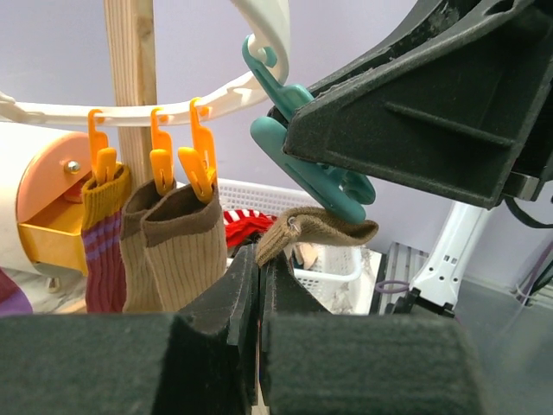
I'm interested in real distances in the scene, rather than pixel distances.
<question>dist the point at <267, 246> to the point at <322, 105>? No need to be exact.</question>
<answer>5 cm</answer>
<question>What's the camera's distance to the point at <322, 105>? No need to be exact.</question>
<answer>11 cm</answer>
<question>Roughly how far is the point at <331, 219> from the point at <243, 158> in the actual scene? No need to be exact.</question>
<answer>75 cm</answer>
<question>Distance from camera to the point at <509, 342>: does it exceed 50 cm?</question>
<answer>Yep</answer>
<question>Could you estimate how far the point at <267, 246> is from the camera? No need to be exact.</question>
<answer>12 cm</answer>
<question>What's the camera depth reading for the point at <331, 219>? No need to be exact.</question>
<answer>14 cm</answer>
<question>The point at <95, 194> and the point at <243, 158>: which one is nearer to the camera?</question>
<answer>The point at <95, 194></answer>
